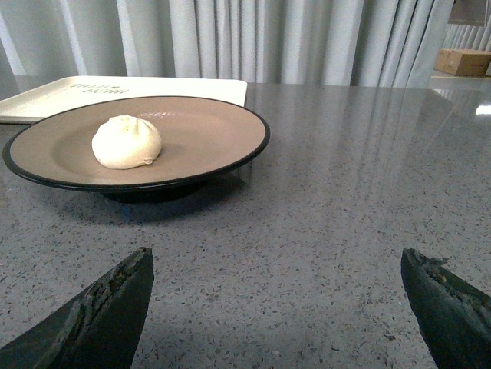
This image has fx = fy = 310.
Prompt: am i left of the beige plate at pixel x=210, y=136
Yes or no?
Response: no

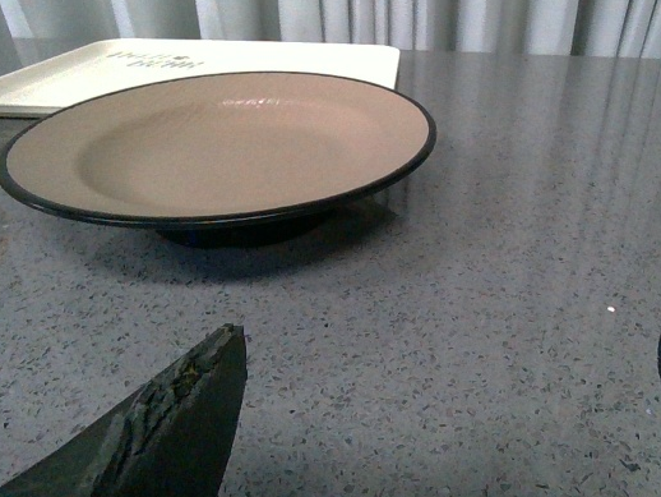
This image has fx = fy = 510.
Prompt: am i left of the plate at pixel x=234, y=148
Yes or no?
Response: no

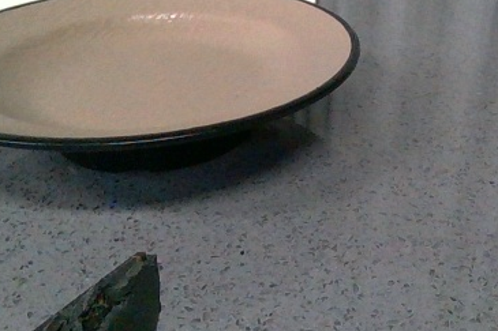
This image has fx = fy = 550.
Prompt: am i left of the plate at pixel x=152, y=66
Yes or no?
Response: no

